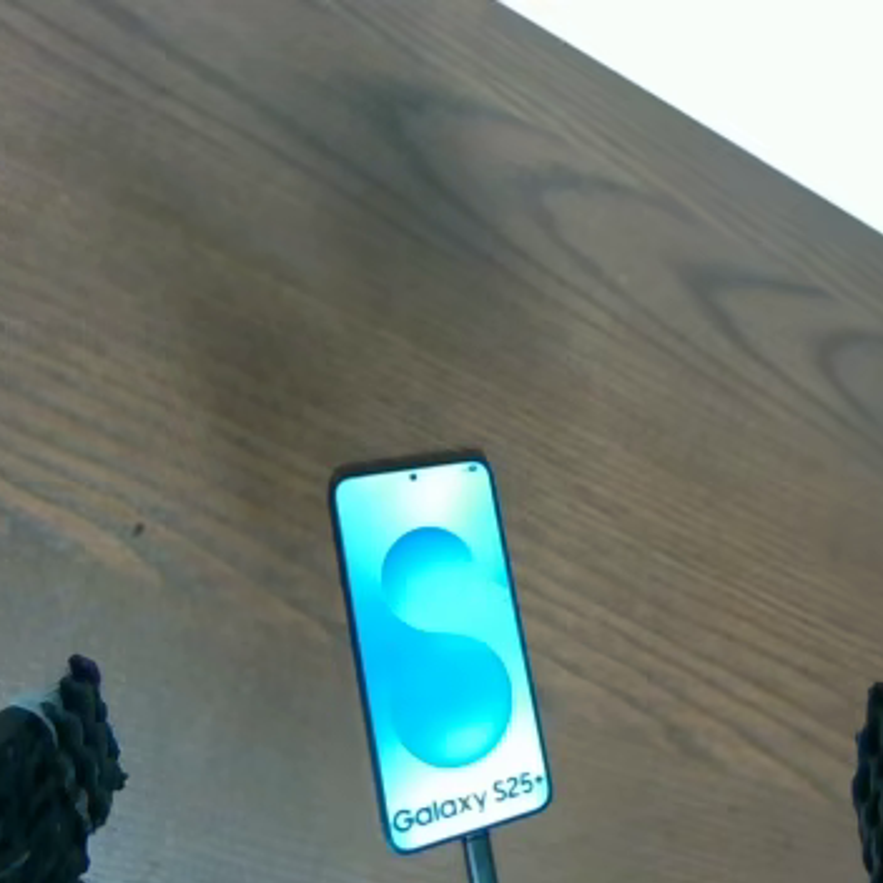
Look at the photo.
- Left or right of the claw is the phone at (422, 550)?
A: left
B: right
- A
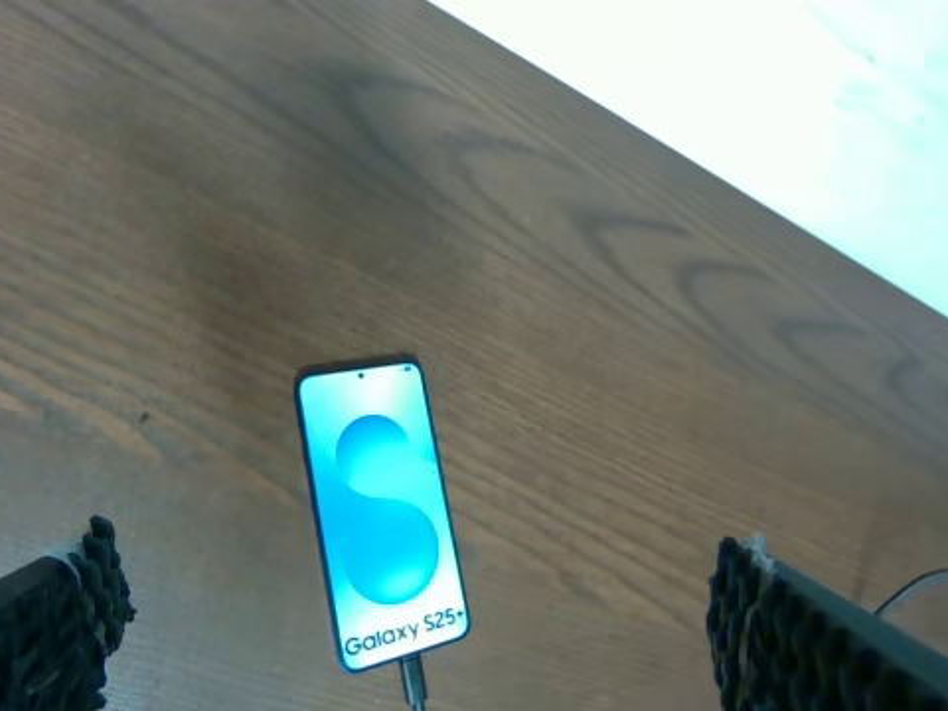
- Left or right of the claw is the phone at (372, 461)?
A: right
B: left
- B
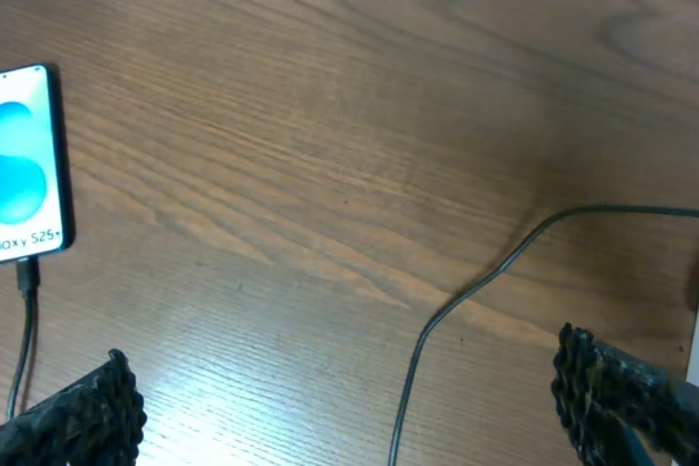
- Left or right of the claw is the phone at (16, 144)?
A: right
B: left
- B
